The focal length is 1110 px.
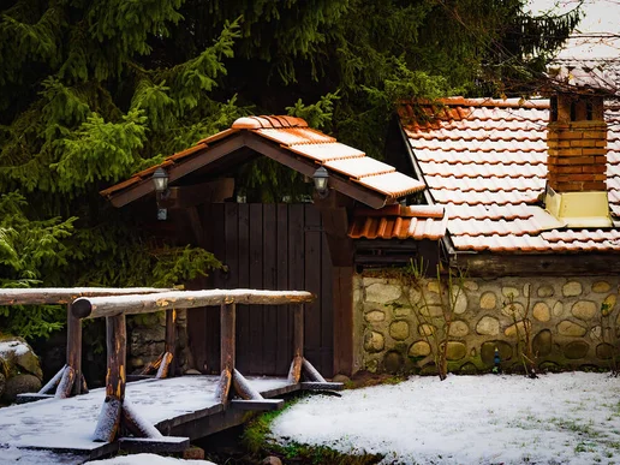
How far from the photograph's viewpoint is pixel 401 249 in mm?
11388

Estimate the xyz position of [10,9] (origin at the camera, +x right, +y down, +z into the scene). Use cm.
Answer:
(-319, -238, 1177)

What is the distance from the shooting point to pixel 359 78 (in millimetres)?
13830

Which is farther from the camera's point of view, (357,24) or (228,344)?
(357,24)

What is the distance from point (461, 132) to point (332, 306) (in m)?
3.00

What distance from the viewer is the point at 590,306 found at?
1158 cm

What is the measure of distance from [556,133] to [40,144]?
550 centimetres

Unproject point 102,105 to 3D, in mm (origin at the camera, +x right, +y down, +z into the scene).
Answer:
(-2251, -1383, 12011)

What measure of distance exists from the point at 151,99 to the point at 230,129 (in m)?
1.02

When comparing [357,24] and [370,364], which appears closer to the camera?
[370,364]

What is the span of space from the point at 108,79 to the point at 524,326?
529 cm

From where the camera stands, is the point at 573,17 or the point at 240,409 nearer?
the point at 240,409

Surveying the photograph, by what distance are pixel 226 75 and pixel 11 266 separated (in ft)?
11.7

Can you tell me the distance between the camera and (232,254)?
39.7 feet

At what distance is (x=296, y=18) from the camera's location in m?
12.5

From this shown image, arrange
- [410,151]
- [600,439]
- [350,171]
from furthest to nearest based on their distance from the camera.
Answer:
[410,151] > [350,171] > [600,439]

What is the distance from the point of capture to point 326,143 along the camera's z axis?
12.1m

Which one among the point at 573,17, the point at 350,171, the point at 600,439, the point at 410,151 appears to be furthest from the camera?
the point at 573,17

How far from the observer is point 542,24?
15841 mm

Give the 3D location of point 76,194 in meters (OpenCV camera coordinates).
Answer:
(-2.52, -0.41, 11.90)

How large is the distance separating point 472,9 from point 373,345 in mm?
5304

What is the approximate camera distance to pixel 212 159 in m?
11.0

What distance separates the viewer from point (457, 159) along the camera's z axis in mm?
12781
